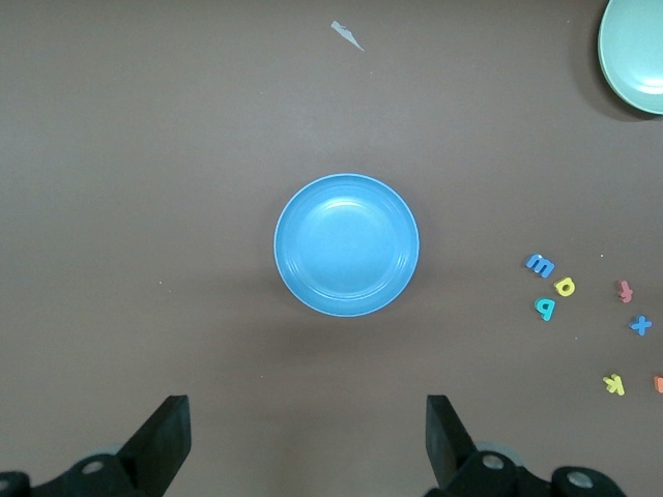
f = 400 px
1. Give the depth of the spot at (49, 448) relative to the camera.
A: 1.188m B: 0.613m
B
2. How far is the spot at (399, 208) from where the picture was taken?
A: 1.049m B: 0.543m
B
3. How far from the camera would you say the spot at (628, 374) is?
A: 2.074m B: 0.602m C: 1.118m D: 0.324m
B
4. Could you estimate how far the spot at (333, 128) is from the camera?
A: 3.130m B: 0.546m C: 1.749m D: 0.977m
B
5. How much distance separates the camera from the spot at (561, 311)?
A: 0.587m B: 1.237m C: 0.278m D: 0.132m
A
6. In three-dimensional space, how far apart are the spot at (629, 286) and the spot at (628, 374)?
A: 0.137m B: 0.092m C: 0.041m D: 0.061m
A
